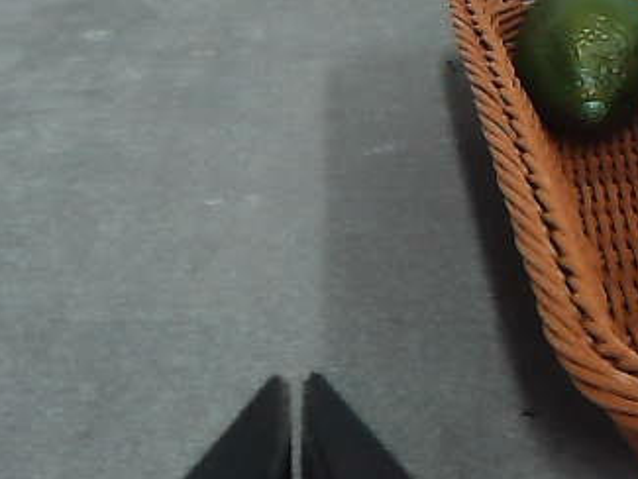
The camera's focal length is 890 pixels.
What's the depth to the spot at pixel column 144, row 140? The depth of the spot at pixel column 144, row 140 is 42.0 centimetres.
Pick the nearer of the spot at pixel column 476, row 436 and the spot at pixel column 193, row 89. In the depth comparison of the spot at pixel column 476, row 436 and the spot at pixel column 193, row 89, the closer one is the spot at pixel column 476, row 436.
Who is nearer to the camera, the spot at pixel column 568, row 319 or the spot at pixel column 201, row 146? Between the spot at pixel column 568, row 319 and the spot at pixel column 201, row 146, the one that comes first in depth is the spot at pixel column 568, row 319.
How far is the spot at pixel column 444, row 289 from where the picture was taken? The spot at pixel column 444, row 289 is at a depth of 32.3 centimetres.
